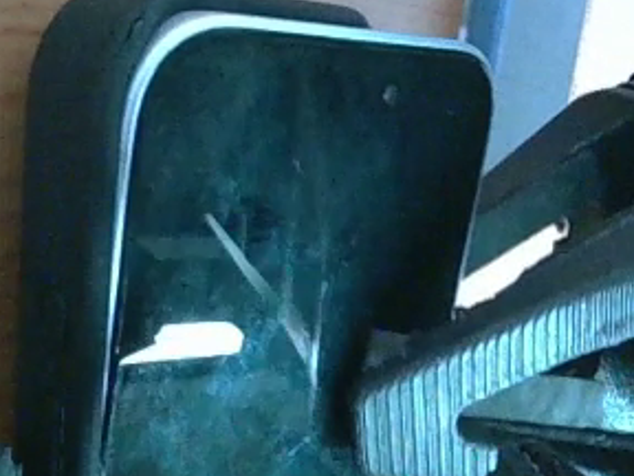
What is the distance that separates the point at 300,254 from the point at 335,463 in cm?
3.8

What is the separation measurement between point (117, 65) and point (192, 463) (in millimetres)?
51

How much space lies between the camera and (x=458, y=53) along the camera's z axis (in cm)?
12.3

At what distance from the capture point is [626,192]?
162 millimetres

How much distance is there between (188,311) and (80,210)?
0.77 inches

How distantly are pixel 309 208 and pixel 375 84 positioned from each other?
1.8cm

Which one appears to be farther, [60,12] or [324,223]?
[324,223]

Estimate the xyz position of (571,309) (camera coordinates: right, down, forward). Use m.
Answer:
(0.035, 0.010, 0.122)

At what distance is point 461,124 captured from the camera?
0.129 m

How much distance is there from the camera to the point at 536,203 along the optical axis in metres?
0.156

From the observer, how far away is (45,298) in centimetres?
9.4

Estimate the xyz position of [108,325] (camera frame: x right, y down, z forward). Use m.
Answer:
(-0.022, 0.009, 0.092)

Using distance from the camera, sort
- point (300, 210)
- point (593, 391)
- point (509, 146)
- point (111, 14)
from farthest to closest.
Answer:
point (509, 146) > point (593, 391) > point (300, 210) > point (111, 14)

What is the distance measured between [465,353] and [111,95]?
2.51 inches

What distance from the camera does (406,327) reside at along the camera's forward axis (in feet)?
0.449

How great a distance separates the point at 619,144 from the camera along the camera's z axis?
0.158 meters

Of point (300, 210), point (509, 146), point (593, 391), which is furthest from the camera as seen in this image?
point (509, 146)

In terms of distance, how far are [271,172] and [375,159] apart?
0.020m

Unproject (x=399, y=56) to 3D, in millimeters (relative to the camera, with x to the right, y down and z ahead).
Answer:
(11, -24, 114)

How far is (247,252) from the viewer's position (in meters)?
0.106

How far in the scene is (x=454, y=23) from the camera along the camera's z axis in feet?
0.669

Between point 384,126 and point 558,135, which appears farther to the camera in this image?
point 558,135
